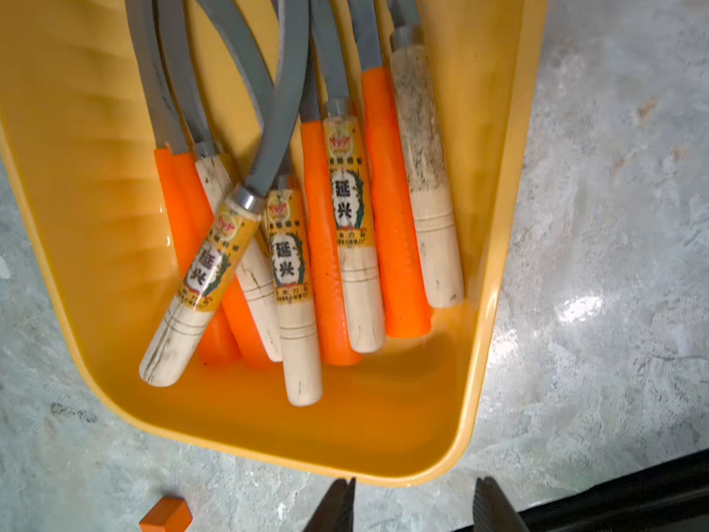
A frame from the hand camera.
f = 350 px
Q1. To tow the small orange cube near (166, 520) toward the nearer side edge of the picture, do you pull it right?
[A] yes
[B] no
A1. B

Q2. If a grasp were aimed at the exact centre of this view, on which side of the small orange cube near (166, 520) would the gripper close, left or right?
[A] right
[B] left
A2. A

